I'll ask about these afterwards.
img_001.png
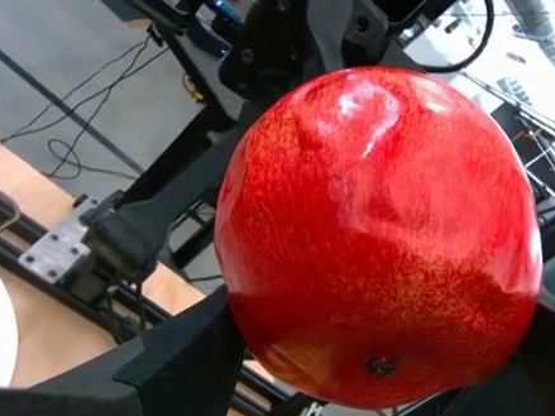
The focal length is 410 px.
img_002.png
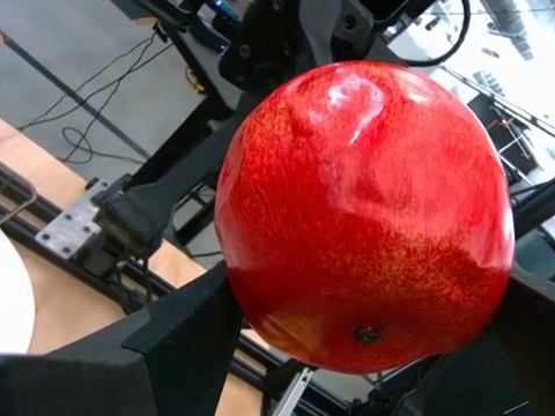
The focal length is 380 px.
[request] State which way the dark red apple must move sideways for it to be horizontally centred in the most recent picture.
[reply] Left.
